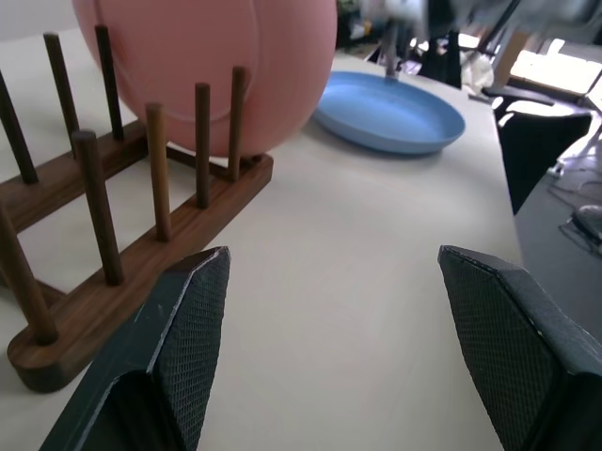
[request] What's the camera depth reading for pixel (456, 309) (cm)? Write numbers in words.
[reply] Nine centimetres
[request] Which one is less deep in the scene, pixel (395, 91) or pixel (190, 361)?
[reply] Pixel (190, 361)
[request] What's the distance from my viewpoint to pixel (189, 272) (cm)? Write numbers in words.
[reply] Eight centimetres
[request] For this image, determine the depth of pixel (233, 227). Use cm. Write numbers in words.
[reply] Twenty-six centimetres
